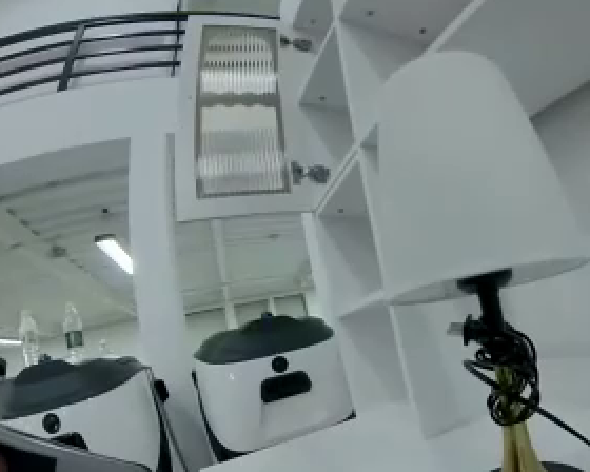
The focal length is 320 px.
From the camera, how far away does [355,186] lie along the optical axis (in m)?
0.665

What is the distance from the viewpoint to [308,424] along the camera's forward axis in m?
0.963

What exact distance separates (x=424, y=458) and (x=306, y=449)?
268 mm

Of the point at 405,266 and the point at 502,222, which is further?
the point at 405,266

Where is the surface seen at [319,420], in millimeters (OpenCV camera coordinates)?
(45, 607, 975)

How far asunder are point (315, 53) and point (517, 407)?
107.0 centimetres

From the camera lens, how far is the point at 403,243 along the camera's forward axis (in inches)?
7.83

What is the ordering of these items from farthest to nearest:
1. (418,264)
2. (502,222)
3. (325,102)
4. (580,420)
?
1. (325,102)
2. (580,420)
3. (418,264)
4. (502,222)

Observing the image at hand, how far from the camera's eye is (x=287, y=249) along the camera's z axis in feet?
16.083

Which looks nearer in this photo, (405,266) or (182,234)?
(405,266)

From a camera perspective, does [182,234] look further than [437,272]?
Yes

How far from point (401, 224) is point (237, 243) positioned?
453.5 centimetres

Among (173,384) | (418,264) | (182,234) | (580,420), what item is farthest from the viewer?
(182,234)

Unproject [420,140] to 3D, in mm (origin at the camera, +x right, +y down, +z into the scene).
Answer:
(76, -66, 205)

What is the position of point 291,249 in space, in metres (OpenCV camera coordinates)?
(-0.048, 0.196, 4.920)

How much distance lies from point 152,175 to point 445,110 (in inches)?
82.39

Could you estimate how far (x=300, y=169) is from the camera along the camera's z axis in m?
0.841

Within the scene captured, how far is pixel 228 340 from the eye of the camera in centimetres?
110.2

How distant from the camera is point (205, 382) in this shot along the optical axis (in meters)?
1.069

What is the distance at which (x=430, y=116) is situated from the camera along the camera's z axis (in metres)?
0.203

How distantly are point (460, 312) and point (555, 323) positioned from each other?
0.556ft

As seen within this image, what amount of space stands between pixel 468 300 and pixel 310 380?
70.1cm

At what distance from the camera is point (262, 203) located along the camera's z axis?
79.1cm
